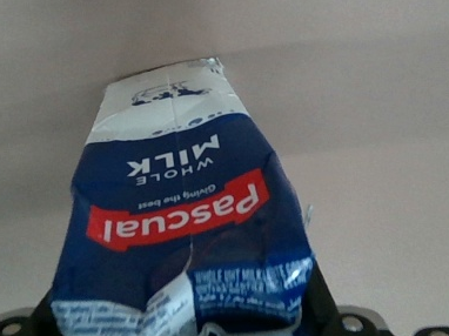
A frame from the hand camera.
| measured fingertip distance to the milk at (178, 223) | 4.7 centimetres. |
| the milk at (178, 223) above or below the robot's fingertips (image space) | Above. |
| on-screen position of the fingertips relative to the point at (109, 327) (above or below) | Above. |
